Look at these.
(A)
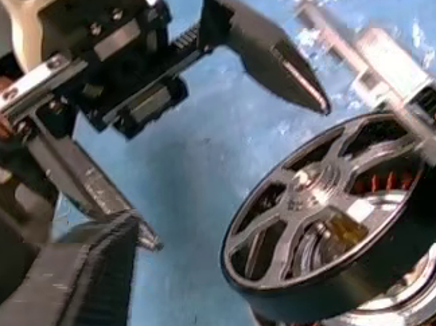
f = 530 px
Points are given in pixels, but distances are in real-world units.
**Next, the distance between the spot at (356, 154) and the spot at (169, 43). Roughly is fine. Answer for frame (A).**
98 millimeters

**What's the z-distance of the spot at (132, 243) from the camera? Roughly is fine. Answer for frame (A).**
97 millimeters

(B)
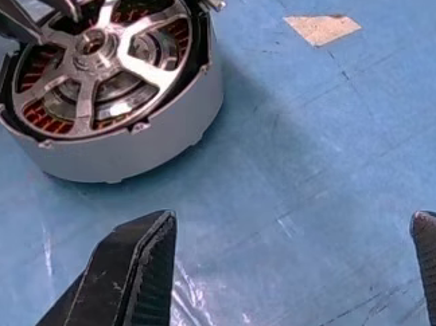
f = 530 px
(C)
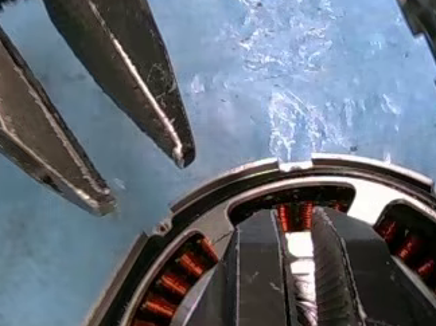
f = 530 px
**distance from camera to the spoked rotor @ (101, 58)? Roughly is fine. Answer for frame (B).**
204 millimeters

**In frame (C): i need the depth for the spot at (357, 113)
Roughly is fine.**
167 millimeters

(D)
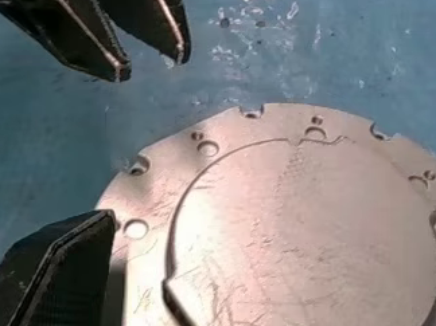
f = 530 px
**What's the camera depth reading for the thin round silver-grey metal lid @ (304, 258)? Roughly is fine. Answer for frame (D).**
94 millimeters

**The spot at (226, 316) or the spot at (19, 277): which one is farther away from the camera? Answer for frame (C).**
the spot at (19, 277)

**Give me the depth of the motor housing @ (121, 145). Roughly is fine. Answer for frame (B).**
188 millimeters

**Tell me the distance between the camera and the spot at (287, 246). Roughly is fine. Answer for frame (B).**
179 millimeters

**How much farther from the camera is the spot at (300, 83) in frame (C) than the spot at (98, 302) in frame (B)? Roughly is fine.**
110 millimeters

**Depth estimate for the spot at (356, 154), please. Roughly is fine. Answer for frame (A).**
181 millimeters

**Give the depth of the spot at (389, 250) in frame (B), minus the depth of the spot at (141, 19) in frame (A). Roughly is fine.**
-35 millimeters

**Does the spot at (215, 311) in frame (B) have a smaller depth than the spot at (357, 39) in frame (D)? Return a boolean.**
true

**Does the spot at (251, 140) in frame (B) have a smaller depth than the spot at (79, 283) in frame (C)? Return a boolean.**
false

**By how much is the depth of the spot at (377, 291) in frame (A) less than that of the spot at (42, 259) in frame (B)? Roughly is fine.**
50 millimeters

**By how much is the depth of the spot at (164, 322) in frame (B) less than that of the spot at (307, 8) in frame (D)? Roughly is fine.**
176 millimeters

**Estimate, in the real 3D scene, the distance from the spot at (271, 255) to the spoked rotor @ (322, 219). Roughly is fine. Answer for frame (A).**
22 millimeters

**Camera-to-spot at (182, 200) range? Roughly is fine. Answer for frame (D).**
104 millimeters

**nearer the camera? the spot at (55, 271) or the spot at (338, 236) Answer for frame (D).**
the spot at (55, 271)

